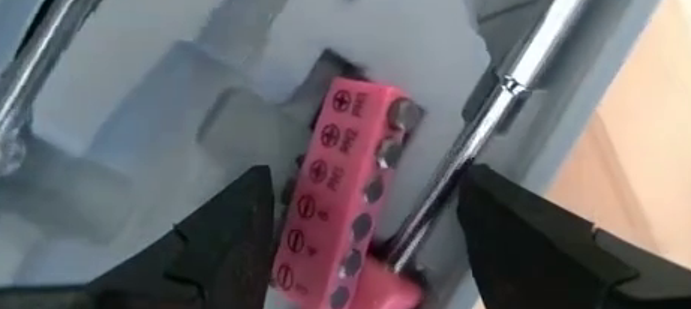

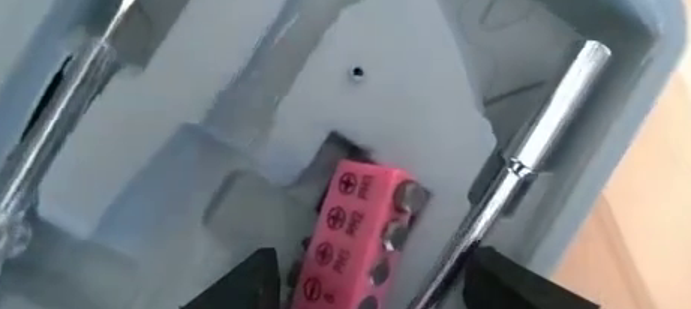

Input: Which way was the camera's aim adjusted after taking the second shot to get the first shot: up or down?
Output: down
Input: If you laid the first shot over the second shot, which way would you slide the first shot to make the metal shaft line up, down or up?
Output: down
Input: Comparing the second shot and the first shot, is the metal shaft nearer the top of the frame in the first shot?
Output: yes
